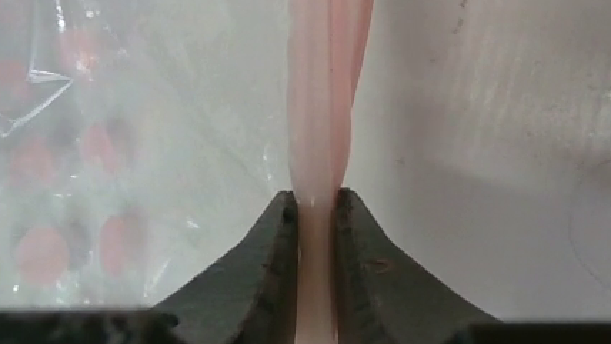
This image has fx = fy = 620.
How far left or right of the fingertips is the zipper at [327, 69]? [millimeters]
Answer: right by 6
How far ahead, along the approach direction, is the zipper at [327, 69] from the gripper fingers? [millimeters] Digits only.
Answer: 62
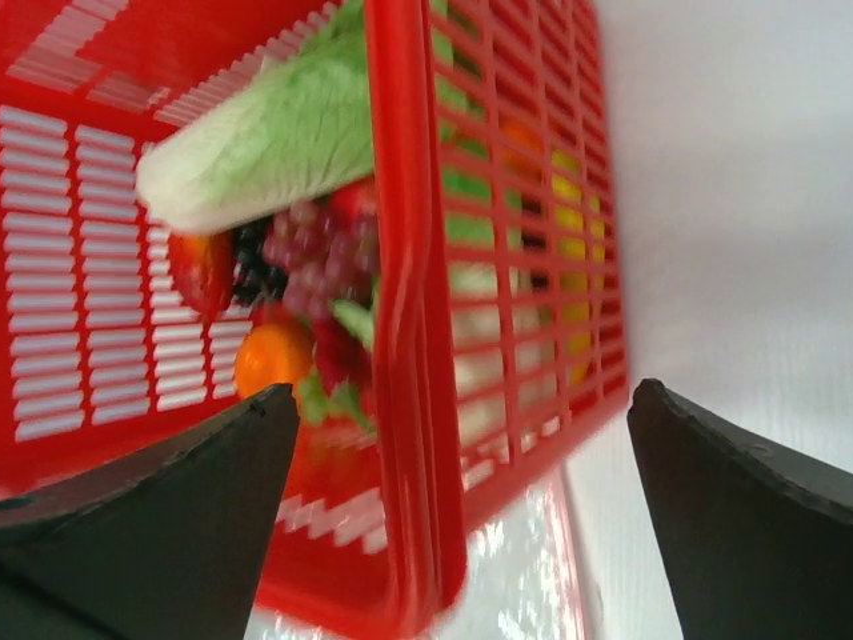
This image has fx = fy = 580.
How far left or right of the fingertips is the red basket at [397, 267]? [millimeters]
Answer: left by 15
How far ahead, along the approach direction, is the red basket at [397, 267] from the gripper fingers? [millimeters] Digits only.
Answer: 29
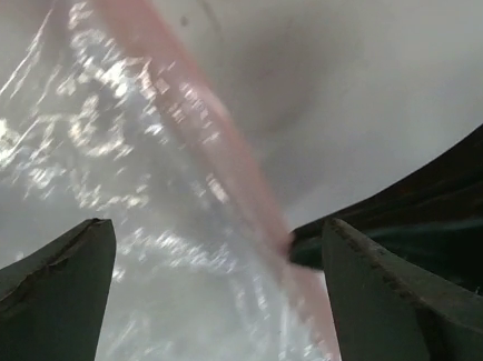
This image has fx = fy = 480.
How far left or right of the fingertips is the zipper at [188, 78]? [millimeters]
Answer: left by 13
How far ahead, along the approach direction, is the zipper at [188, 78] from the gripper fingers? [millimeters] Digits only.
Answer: 111
